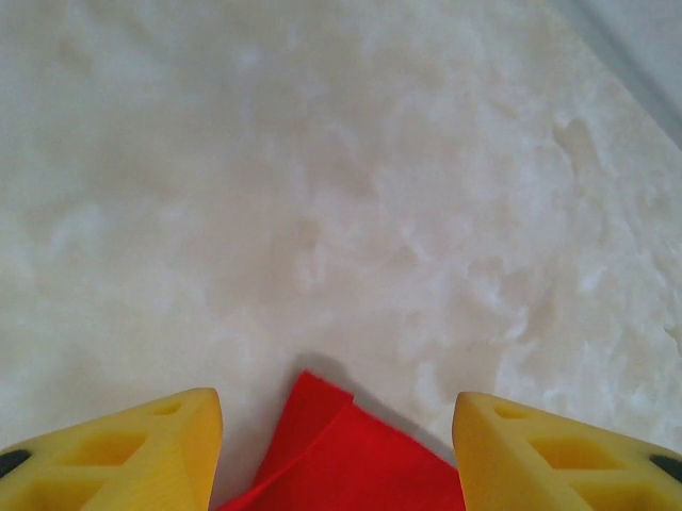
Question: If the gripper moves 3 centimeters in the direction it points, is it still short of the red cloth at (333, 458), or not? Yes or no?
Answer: yes

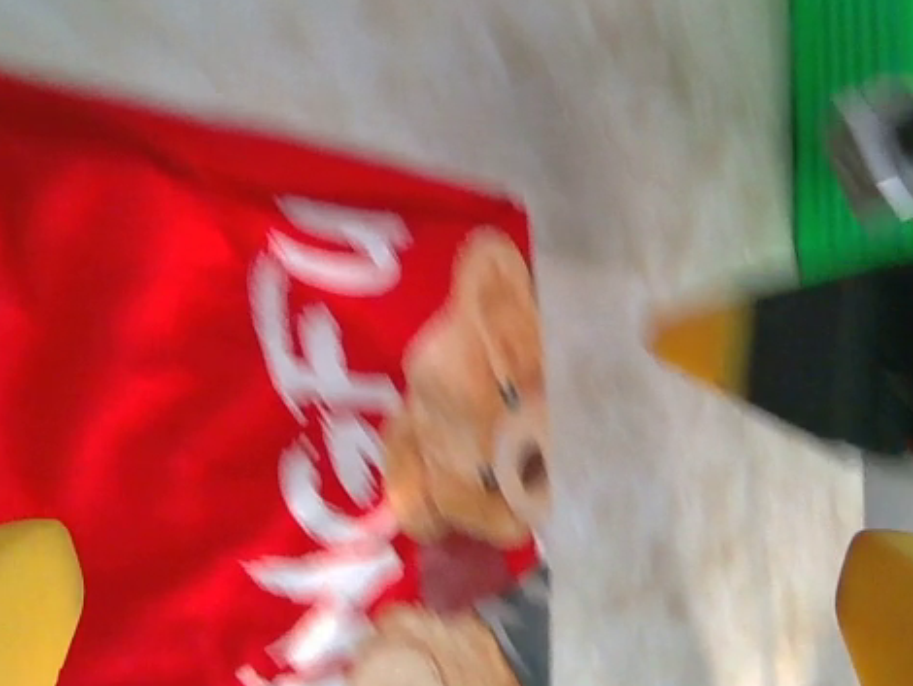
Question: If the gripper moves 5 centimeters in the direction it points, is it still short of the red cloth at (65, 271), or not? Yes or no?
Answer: yes

